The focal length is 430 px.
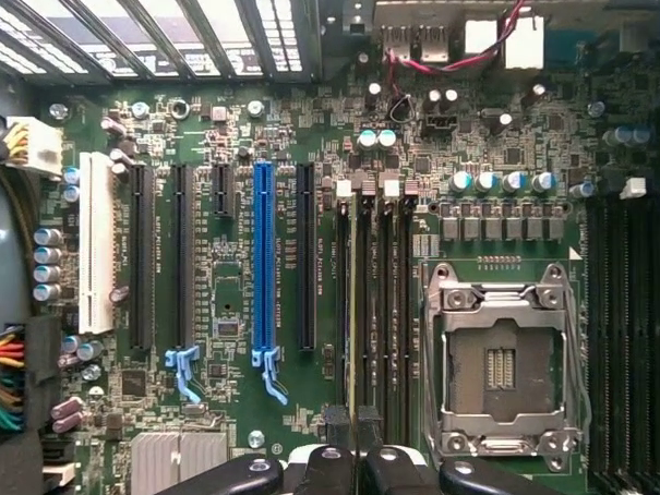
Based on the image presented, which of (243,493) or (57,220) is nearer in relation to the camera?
(243,493)

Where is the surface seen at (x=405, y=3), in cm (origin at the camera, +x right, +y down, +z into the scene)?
(3.2, -10.3, 18.1)

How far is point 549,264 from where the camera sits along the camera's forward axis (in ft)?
0.697

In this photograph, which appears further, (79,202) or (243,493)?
(79,202)

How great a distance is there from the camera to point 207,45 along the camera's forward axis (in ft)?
0.595

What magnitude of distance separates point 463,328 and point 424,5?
0.147 metres

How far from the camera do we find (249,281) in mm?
214

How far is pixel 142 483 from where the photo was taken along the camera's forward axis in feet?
0.663

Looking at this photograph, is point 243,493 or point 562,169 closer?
point 243,493

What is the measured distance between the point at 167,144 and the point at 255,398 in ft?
0.442

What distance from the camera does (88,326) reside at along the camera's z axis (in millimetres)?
200

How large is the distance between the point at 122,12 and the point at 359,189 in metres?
0.120

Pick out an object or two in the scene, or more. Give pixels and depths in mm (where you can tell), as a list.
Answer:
- processor socket [501, 362]: 209 mm
- ram [352, 313]

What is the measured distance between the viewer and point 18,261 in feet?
0.685

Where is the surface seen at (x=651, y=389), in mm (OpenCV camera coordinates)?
(159, 70, 208)

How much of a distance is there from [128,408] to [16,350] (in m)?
0.057

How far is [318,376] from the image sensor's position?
212mm

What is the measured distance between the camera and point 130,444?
212 millimetres
